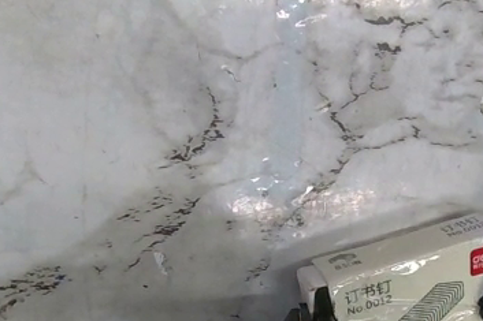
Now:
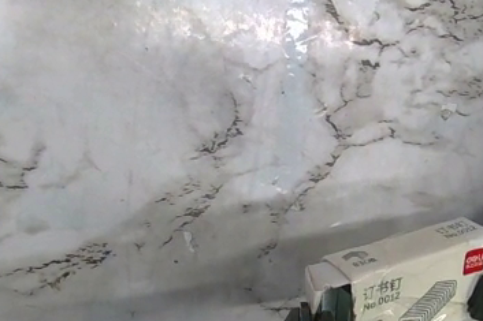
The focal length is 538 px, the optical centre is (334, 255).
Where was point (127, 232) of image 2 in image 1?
[85, 254]
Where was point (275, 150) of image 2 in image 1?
[266, 156]
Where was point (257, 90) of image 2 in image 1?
[242, 84]
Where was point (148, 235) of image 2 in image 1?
[110, 257]
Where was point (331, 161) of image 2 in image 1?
[338, 168]
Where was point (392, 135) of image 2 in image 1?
[415, 135]
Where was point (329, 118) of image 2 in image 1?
[334, 115]
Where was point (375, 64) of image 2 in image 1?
[395, 48]
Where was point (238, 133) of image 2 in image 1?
[218, 136]
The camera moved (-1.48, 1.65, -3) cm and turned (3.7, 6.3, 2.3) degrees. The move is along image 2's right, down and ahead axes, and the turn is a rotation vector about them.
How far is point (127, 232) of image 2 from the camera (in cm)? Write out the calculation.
Match in image 1: (85, 254)
Lens distortion: small
Without the rotation = (85, 254) rotated by (-3.7, -6.3, -2.3) degrees = (9, 302)
Parallax in x = 9 - 127 = -118 px
Pixels from centre = 9 - 334 = -325 px
Depth = (focal length · move right - pixels from centre · move ahead) / parallax = (538 · (-1.48) - (-325) · (-3)) / (-118) = (-796.24 - 975) / (-118) = -1771.24 / (-118) = 15.0 cm
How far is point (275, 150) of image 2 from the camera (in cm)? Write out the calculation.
Match in image 1: (266, 156)
Lens distortion: small
Without the rotation = (266, 156) rotated by (-3.7, -6.3, -2.3) degrees = (202, 194)
Parallax in x = 202 - 275 = -73 px
Pixels from centre = 202 - 334 = -132 px
Depth = (focal length · move right - pixels from centre · move ahead) / parallax = (538 · (-1.48) - (-132) · (-3)) / (-73) = (-796.24 - 396) / (-73) = -1192.24 / (-73) = 16.3 cm
